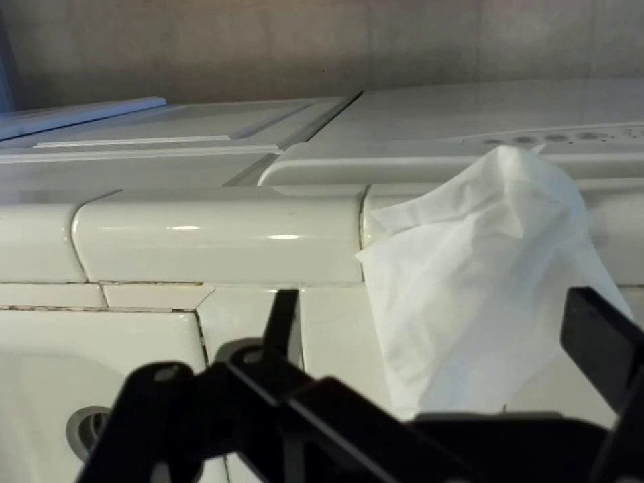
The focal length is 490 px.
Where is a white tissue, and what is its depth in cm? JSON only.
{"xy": [481, 255], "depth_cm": 18.3}
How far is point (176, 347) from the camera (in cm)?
28.6
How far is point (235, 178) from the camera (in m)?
0.315
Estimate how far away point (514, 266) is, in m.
0.188
